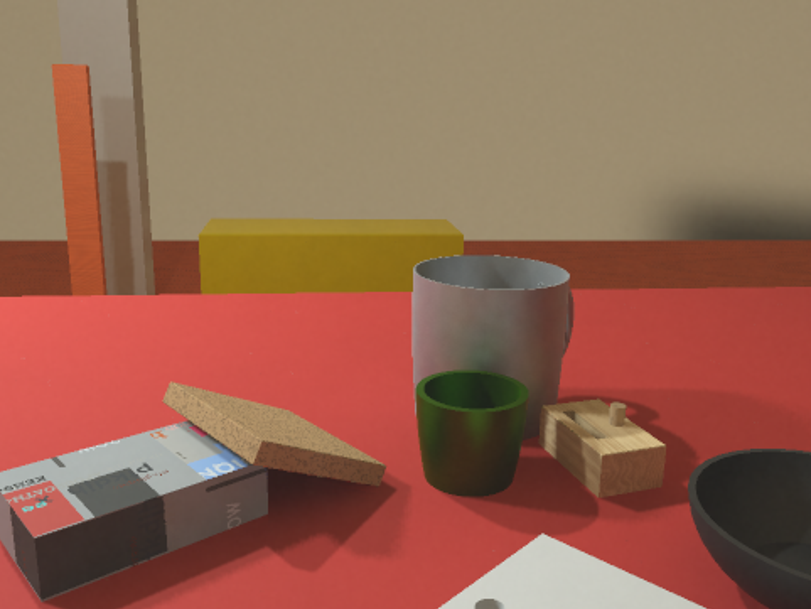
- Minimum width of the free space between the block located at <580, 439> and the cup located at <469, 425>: 1.0 inches
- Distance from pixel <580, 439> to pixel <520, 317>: 2.8 inches
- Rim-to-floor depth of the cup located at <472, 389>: 1.7 inches
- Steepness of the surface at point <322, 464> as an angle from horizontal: 90°
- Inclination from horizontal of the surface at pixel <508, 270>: 90°
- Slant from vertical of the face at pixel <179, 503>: 0°
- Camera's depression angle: 15°
